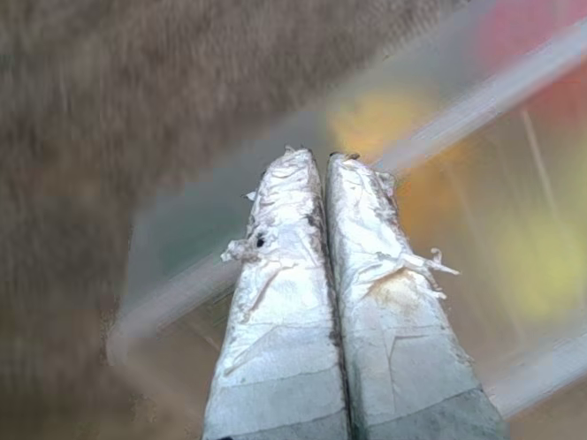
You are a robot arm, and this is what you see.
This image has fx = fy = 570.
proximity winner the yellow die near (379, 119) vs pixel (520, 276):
the yellow die near (379, 119)
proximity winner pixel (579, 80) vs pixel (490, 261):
pixel (579, 80)
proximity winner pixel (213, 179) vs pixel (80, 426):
pixel (213, 179)
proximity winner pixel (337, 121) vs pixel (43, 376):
pixel (337, 121)
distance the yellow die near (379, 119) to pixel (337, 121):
2 centimetres
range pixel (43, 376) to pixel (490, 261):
24 centimetres
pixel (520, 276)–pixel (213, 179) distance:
16 centimetres
